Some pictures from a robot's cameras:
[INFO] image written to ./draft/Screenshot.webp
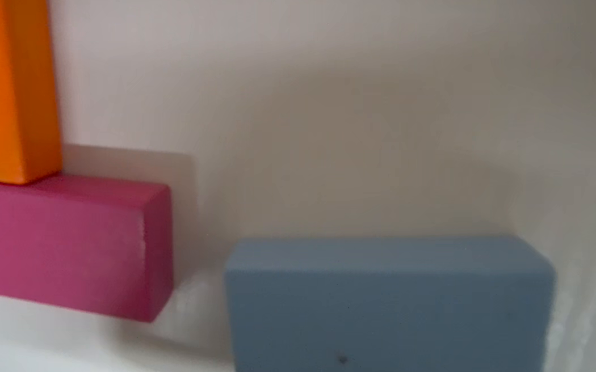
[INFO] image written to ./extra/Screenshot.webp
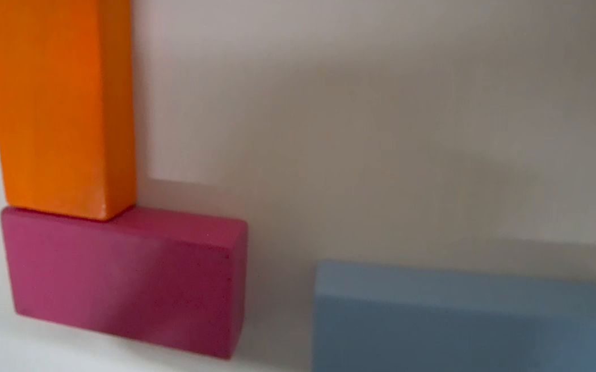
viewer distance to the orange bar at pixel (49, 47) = 74 mm.
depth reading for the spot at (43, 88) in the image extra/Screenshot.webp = 76 mm.
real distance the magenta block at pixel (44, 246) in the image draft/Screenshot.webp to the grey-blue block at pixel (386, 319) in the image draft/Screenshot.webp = 78 mm.
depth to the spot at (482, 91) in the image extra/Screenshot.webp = 86 mm.
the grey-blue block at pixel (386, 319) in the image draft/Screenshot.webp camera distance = 79 mm.
